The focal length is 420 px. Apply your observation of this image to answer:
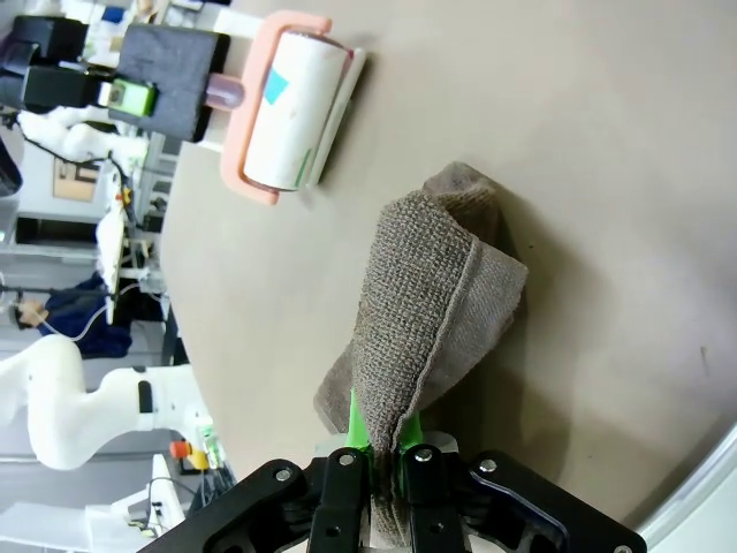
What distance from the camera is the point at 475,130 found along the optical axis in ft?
0.654

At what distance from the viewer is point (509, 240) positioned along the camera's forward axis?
18.1 centimetres

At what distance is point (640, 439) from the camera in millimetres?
127

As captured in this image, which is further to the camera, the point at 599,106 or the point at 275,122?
the point at 275,122

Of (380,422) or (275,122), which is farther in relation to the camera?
(275,122)

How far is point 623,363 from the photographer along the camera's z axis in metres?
0.138

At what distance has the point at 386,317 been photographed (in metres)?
0.116

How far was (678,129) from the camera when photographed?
11.4 centimetres

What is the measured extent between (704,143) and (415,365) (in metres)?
0.129

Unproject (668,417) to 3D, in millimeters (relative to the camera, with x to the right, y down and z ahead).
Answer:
(113, 46, 118)

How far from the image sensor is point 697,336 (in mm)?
111

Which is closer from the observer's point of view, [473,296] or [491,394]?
[473,296]

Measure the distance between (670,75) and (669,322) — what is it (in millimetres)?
94

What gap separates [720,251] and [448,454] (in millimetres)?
114

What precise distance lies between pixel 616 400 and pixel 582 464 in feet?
0.104

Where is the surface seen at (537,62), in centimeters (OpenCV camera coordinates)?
(8.5, -10.8, 16.8)

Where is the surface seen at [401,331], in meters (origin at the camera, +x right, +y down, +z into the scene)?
(0.012, 0.011, 0.115)

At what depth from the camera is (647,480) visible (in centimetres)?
12.0

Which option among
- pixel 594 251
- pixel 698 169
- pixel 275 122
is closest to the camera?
pixel 698 169

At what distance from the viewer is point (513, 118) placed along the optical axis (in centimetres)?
18.2

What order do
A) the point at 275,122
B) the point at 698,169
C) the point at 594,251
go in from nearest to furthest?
the point at 698,169 < the point at 594,251 < the point at 275,122

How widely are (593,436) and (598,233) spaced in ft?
0.268

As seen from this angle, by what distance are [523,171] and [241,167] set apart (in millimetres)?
190
